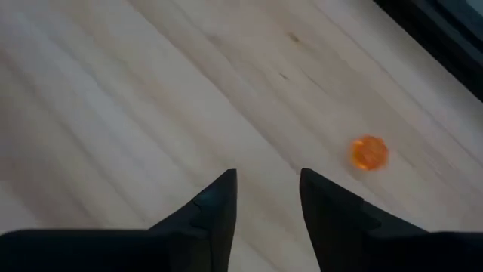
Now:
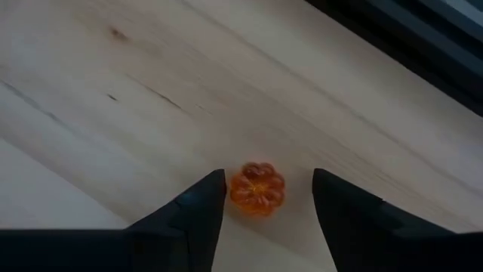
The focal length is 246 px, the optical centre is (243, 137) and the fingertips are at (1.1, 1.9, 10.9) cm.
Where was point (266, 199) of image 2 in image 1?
[372, 160]
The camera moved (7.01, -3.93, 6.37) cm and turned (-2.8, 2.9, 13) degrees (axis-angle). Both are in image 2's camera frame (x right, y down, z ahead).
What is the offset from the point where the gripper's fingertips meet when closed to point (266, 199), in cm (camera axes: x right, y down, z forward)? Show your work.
In image 1: (372, 160)
Lens distortion: small
Without the rotation = (372, 160) rotated by (2.8, -2.9, -13) degrees = (357, 120)
Disparity in x = 357 − 266 = 91 px
Pixels from centre = 357 − 243 = 114 px
Depth = (focal length × move right − pixels from centre × move ahead) / disparity = (246 × 7.01 − 114 × 6.37) / 91 = (1724.46 − 726.18) / 91 = 998.28 / 91 = 11.0 cm
Right of the camera = (x − centre x) × depth / focal length = (266 − 243) × 11.0 / 246 = 1.0 cm
Down from the camera = (y − centre y) × depth / focal length = (199 − 137) × 11.0 / 246 = 2.8 cm
From the fingertips = (right, down, depth) − fingertips = (1.0, 2.8, 11.0) − (1.1, 1.9, 10.9) = (-0.1, 0.9, 0.1) cm
Is that point where the fingertips would close? yes
